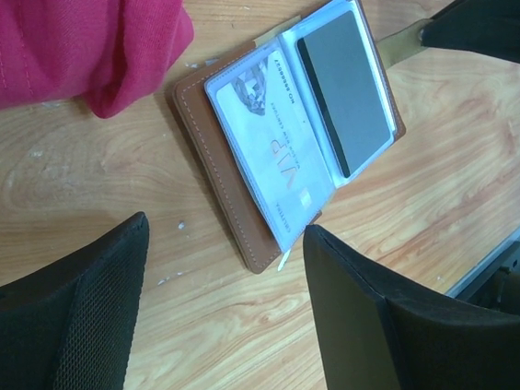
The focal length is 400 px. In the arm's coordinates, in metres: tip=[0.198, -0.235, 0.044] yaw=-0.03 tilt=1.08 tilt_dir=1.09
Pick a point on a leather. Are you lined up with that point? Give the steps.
Leather: at (257, 245)
Spot straight below the gripper: (174, 226)
Offset right in the picture ≈ 0.040 m
Offset up in the picture ≈ -0.009 m
Picture right, in the arm's axes = (cos(yaw), sin(yaw)) = (cos(-0.03), sin(-0.03)) = (1.000, -0.030)
Picture up, in the arm's axes = (-sin(yaw), cos(yaw)) = (0.030, 1.000)
Move = offset right * picture right + offset up * picture up = 0.040 * (1.000, -0.030) + (-0.009) * (0.030, 1.000) = (0.040, -0.010) m
New position = tip + move = (0.198, -0.235) + (0.040, -0.010) = (0.238, -0.245) m
Length of the move = sqrt(0.040^2 + (-0.010)^2) = 0.041 m
Lined up (within 0.02 m)? 0.041 >= 0.02, so no
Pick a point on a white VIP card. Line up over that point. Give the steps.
White VIP card: at (251, 91)
Spot straight below the gripper: (174, 226)
Offset right in the picture ≈ 0.030 m
Offset up in the picture ≈ 0.063 m
Picture right, in the arm's axes = (cos(yaw), sin(yaw)) = (cos(-0.03), sin(-0.03)) = (1.000, -0.030)
Picture up, in the arm's axes = (-sin(yaw), cos(yaw)) = (0.030, 1.000)
Move = offset right * picture right + offset up * picture up = 0.030 * (1.000, -0.030) + 0.063 * (0.030, 1.000) = (0.032, 0.062) m
New position = tip + move = (0.198, -0.235) + (0.032, 0.062) = (0.230, -0.173) m
Length of the move = sqrt(0.032^2 + 0.062^2) = 0.070 m
Lined up before moving (within 0.02 m)? 0.070 >= 0.02, so no
